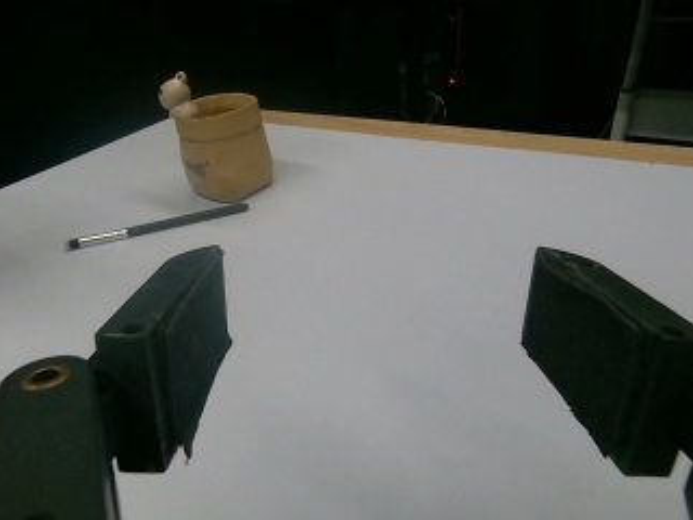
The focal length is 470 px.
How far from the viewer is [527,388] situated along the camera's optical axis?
21.2cm

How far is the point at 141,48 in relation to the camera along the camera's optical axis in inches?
33.58

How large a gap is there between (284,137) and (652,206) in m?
0.366

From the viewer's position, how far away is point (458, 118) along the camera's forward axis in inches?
75.27

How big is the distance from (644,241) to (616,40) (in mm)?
1560

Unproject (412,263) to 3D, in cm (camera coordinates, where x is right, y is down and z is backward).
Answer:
(4.2, 0.2, -30.4)

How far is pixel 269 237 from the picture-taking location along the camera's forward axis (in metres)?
0.354

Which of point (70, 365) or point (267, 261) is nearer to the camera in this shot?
point (70, 365)

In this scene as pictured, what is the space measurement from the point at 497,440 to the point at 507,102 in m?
1.688

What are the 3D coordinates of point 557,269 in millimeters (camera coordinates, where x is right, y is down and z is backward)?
(40, 2, -90)

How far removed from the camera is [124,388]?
68 mm

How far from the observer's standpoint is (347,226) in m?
0.355

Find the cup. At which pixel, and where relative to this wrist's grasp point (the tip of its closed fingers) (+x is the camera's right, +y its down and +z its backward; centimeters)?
(224, 146), offset (-10.7, -10.0, -27.3)

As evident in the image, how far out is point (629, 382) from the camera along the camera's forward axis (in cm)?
7.2

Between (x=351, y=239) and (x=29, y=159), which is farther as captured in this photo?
(x=29, y=159)

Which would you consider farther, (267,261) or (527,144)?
(527,144)

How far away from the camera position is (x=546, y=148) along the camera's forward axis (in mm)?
475

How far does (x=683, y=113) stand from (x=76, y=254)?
1649 mm
